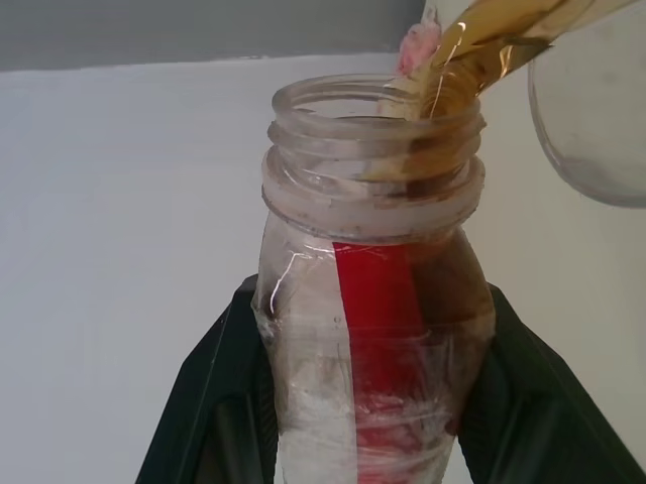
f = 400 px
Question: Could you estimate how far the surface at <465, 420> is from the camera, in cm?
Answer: roughly 7 cm

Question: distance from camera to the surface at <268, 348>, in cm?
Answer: roughly 7 cm

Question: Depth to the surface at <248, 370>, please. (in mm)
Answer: roughly 63 mm

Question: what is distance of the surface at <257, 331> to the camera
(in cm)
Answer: roughly 7 cm

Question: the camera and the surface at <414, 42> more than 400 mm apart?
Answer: yep

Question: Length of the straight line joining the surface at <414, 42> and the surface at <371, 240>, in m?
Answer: roughly 0.68 m

